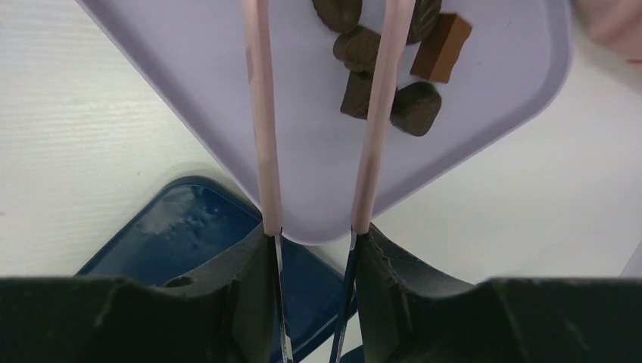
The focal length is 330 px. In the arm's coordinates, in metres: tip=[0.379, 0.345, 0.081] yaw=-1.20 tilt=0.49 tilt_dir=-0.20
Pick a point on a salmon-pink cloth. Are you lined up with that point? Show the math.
Salmon-pink cloth: at (612, 17)
Spot straight below the gripper: (287, 161)
Gap right in the image ≈ 0.175 m
Gap up in the image ≈ 0.081 m
Image right, in the arm's axes = (cos(yaw), sin(yaw)) = (cos(-1.20), sin(-1.20)) = (0.362, -0.932)
Image up, in the arm's axes = (-sin(yaw), cos(yaw)) = (0.932, 0.362)
Move = gap right · image right + gap up · image up = 0.175 · (0.362, -0.932) + 0.081 · (0.932, 0.362) = (0.139, -0.134) m
New position = tip + move = (0.379, 0.345) + (0.139, -0.134) = (0.518, 0.211) m
Length of the move = √(0.139² + (-0.134)²) = 0.193 m
Lined up (within 0.02 m)? 0.193 ≥ 0.02, so no
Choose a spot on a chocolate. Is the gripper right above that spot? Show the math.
Chocolate: at (440, 48)
Spot straight below the gripper: (287, 161)
Gap right in the image ≈ 0.083 m
Gap up in the image ≈ 0.067 m
Image right, in the arm's axes = (cos(yaw), sin(yaw)) = (cos(-1.20), sin(-1.20)) = (0.362, -0.932)
Image up, in the arm's axes = (-sin(yaw), cos(yaw)) = (0.932, 0.362)
Move = gap right · image right + gap up · image up = 0.083 · (0.362, -0.932) + 0.067 · (0.932, 0.362) = (0.092, -0.053) m
New position = tip + move = (0.379, 0.345) + (0.092, -0.053) = (0.471, 0.292) m
Length of the move = √(0.092² + (-0.053)²) = 0.106 m
Lined up (within 0.02 m)? 0.106 ≥ 0.02, so no
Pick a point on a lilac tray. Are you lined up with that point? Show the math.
Lilac tray: at (177, 37)
Spot straight below the gripper: (287, 161)
Gap right in the image ≈ -0.052 m
Gap up in the image ≈ 0.074 m
Image right, in the arm's axes = (cos(yaw), sin(yaw)) = (cos(-1.20), sin(-1.20)) = (0.362, -0.932)
Image up, in the arm's axes = (-sin(yaw), cos(yaw)) = (0.932, 0.362)
Move = gap right · image right + gap up · image up = -0.052 · (0.362, -0.932) + 0.074 · (0.932, 0.362) = (0.050, 0.075) m
New position = tip + move = (0.379, 0.345) + (0.050, 0.075) = (0.429, 0.420) m
Length of the move = √(0.050² + 0.075²) = 0.090 m
Lined up (within 0.02 m)? 0.090 ≥ 0.02, so no
